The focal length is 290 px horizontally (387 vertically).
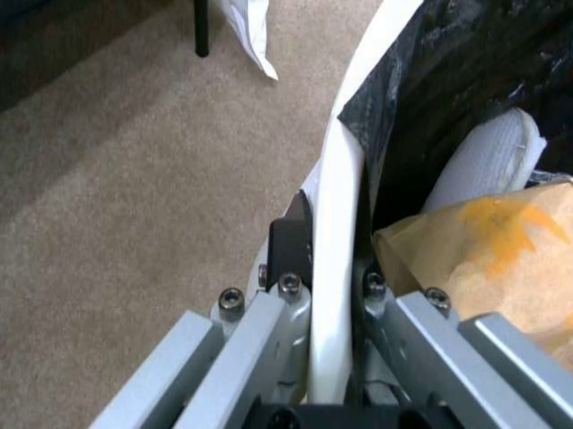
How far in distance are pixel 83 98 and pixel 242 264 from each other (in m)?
0.330

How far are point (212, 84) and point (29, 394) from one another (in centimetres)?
42.1

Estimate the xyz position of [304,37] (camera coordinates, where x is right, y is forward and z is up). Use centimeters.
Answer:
(4.4, 64.2, 29.4)

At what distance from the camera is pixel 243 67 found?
0.570m

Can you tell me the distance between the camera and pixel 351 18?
0.705 meters

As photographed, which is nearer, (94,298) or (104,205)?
(94,298)

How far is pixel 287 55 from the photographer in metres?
0.609

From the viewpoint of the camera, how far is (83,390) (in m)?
0.335

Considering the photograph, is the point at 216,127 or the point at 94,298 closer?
the point at 94,298

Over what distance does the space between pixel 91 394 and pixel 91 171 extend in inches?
9.16

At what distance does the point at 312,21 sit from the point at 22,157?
0.574m

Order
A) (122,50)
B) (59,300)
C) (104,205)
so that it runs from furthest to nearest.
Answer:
1. (122,50)
2. (104,205)
3. (59,300)

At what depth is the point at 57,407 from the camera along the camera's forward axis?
1.061 ft

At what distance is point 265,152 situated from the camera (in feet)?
1.671

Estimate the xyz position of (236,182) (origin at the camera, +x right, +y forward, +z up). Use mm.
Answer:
(-78, 476, 39)

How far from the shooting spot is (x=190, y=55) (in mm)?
551

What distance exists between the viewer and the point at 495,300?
0.122 metres

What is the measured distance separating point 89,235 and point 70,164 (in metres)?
0.095

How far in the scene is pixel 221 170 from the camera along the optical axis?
47.8cm

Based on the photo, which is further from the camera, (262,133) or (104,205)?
(262,133)

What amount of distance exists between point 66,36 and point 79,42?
22mm

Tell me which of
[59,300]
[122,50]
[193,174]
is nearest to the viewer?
[59,300]

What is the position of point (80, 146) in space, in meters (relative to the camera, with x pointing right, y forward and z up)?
(-0.308, 0.437, 0.078)
